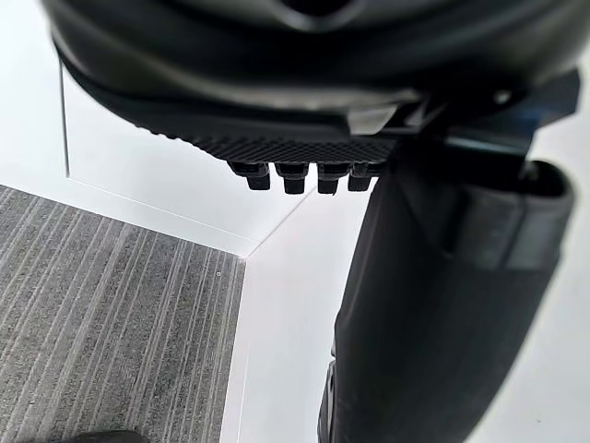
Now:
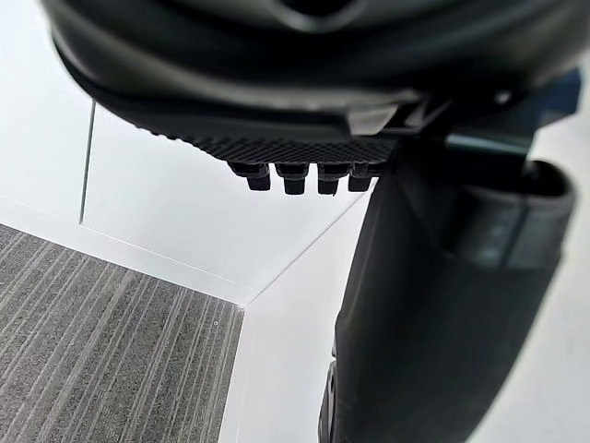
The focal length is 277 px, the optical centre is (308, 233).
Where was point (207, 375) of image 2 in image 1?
[214, 321]
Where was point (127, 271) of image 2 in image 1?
[124, 225]
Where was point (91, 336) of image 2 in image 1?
[97, 289]
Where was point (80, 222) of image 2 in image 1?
[68, 176]
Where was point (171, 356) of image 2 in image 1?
[178, 305]
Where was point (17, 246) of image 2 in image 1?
[7, 203]
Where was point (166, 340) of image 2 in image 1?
[171, 290]
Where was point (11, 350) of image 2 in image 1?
[19, 305]
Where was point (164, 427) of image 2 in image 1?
[177, 368]
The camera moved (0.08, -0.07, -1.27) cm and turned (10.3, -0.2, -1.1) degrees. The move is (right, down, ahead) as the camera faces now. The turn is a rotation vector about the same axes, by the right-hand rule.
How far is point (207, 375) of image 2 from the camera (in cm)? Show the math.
In image 1: (214, 321)
Lens distortion: small
Without the rotation = (214, 321) rotated by (-10.3, 0.2, 1.1) degrees = (206, 378)
Shift in y = 378 − 375 = 3 px, too small to triangulate
Estimated depth ≈ 60.2 cm
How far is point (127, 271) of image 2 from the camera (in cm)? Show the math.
In image 1: (124, 225)
Lens distortion: small
Without the rotation = (124, 225) rotated by (-10.3, 0.2, 1.1) degrees = (123, 271)
Shift in x = 123 − 127 = -4 px, too small to triangulate
Estimated depth ≈ 63.1 cm
